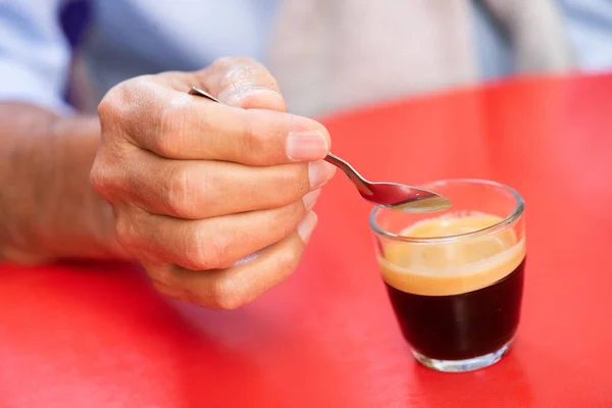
Compute the depth of the clear glass cup located at (455, 273) in camera coordinates. (in cm) Reply in plain English.
I'd say 42.4 cm.
Edge to edge, how wide is the clear glass cup located at (455, 273), in cm? Reply in plain English.
Best guess: 7.1 cm.
How far back from the lens is the metal spoon located at (376, 189), in cm? Reply in plain English.
About 45.8 cm from the camera.
